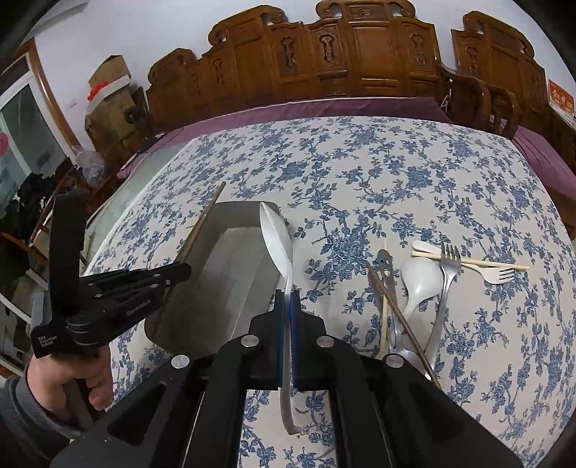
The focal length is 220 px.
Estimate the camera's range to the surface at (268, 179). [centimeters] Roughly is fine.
41
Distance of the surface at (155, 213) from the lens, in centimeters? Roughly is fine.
46
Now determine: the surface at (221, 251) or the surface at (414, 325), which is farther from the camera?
surface at (221, 251)
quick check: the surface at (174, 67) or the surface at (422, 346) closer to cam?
surface at (422, 346)
